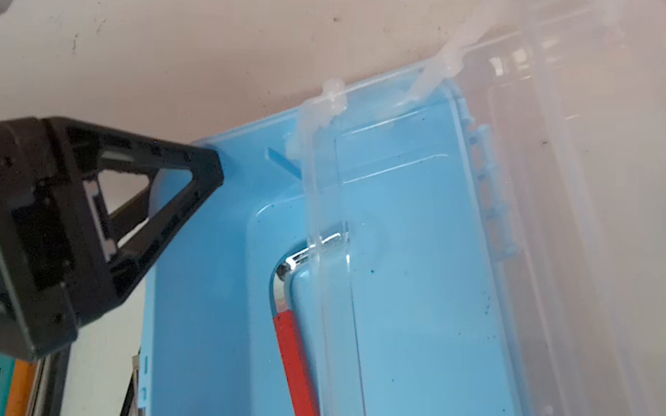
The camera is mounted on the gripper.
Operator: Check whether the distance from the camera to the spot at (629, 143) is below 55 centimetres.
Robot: yes
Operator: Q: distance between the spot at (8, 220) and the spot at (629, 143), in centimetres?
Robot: 25 centimetres
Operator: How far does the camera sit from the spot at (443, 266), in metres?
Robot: 0.25 metres
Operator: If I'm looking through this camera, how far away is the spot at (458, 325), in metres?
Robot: 0.24 metres
